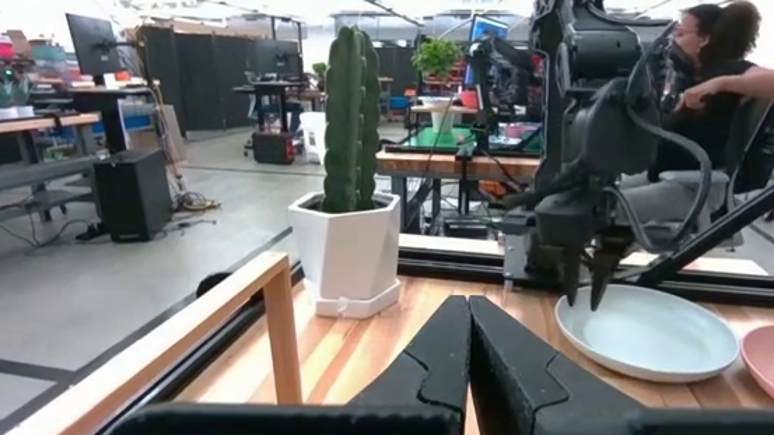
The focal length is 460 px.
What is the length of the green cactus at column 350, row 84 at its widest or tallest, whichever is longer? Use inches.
8.3
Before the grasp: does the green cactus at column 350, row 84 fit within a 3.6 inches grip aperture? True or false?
True
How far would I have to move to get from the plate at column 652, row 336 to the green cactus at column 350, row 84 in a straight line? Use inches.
18.4
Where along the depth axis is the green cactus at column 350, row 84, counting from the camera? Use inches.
20.4
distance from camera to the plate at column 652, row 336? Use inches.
21.5
